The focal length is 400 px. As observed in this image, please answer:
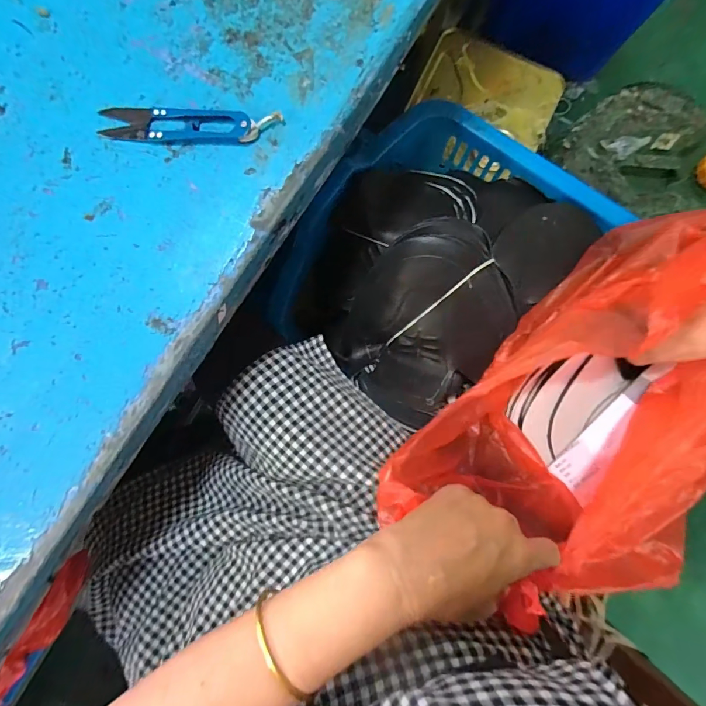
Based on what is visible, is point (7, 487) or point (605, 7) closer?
point (7, 487)

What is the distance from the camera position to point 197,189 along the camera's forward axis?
0.275 metres

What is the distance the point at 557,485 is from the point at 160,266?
14.99 inches

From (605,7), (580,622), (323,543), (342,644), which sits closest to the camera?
(342,644)

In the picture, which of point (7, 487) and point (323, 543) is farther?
point (323, 543)

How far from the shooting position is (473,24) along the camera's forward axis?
108.0cm

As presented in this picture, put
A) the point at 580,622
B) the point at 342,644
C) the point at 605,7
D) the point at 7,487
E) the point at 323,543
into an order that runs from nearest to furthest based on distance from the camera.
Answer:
the point at 342,644, the point at 7,487, the point at 323,543, the point at 580,622, the point at 605,7

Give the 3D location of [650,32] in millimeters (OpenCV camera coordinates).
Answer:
(815, -877, 1093)

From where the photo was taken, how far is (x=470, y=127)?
0.535 meters

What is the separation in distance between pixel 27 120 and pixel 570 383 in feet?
1.734

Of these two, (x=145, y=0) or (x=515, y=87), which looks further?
(x=515, y=87)

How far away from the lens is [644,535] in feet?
1.155

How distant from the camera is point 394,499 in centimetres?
29.8

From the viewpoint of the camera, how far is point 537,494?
0.374 m

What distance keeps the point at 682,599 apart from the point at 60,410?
135.3 cm

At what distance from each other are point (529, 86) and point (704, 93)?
2.219 feet

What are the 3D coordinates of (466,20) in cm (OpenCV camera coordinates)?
(30.5, -89.6, 107.7)

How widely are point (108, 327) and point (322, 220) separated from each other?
308 millimetres

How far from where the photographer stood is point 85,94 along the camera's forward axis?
27.7 cm

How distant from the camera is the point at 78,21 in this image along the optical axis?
28.2 cm

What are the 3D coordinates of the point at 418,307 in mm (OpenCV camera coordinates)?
(76, -53, 465)

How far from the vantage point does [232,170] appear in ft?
0.893

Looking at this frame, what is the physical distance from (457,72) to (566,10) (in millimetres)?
370
